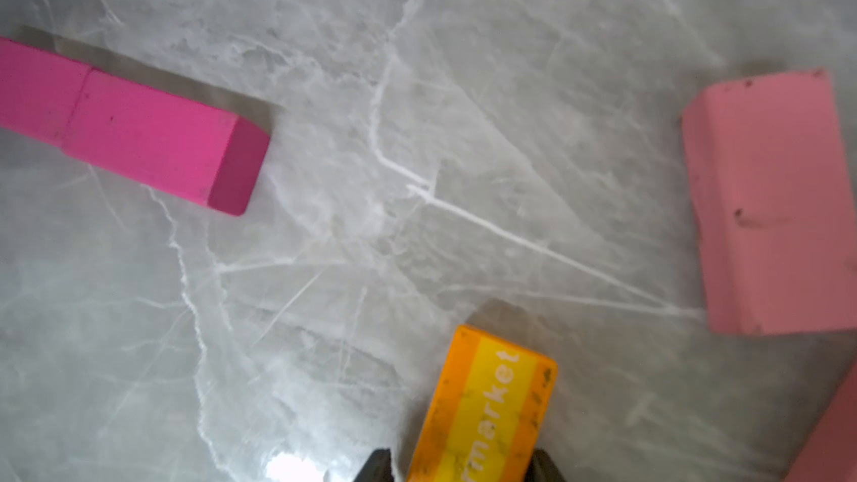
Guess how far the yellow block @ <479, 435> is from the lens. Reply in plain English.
Its depth is about 8.7 centimetres.
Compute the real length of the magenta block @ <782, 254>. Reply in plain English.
6.0 centimetres, roughly.
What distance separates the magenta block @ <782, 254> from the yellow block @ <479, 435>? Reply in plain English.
The distance is about 8.4 centimetres.
